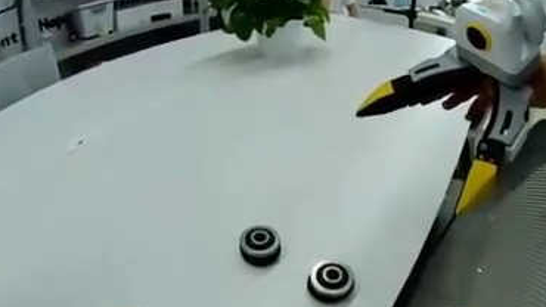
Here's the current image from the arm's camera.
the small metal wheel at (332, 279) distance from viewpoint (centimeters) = 28.0
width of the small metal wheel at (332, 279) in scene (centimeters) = 4.3
